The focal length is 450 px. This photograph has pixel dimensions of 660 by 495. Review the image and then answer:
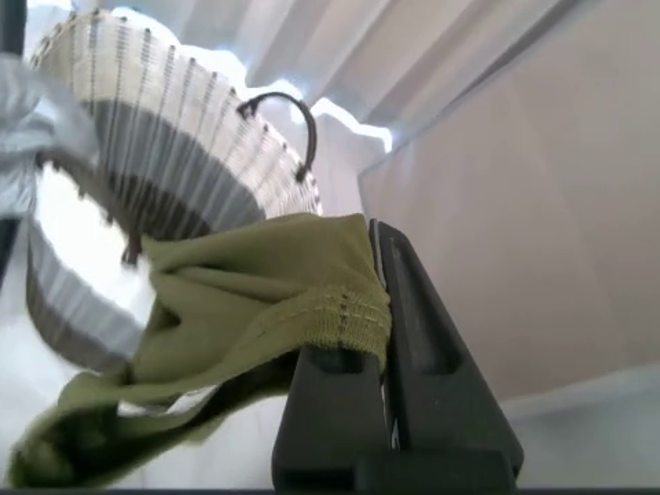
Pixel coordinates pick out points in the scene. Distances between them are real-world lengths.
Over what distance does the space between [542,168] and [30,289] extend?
1.05 meters

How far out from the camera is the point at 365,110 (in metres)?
1.59

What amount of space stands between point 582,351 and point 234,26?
1.20 meters

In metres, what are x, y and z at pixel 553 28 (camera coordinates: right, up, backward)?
(0.561, 0.553, -1.112)

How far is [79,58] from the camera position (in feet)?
2.09

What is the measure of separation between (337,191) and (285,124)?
0.28 m

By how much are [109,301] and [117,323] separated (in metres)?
0.06

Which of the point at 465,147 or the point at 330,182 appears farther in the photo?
the point at 330,182

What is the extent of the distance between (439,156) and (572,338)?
2.019 feet

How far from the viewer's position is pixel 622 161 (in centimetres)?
87.8

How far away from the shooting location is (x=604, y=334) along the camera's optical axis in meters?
0.82

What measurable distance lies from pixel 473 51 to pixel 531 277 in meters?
0.80

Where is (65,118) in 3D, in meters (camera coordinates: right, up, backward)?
(-0.260, 0.126, -0.431)

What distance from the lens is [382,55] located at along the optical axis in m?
1.39

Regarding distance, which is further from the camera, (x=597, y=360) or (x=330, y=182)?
(x=330, y=182)

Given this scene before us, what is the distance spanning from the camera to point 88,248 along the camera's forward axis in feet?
1.62

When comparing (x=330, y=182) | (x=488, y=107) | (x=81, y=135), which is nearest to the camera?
(x=81, y=135)

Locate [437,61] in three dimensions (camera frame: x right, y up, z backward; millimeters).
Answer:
(342, 595, -1418)

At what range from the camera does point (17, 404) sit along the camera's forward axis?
72.6cm

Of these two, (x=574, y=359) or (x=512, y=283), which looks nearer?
(x=574, y=359)

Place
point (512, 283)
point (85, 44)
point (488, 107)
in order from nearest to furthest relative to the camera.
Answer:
point (85, 44) < point (512, 283) < point (488, 107)

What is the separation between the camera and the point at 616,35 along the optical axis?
3.125 feet

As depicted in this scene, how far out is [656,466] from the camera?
76.6 centimetres
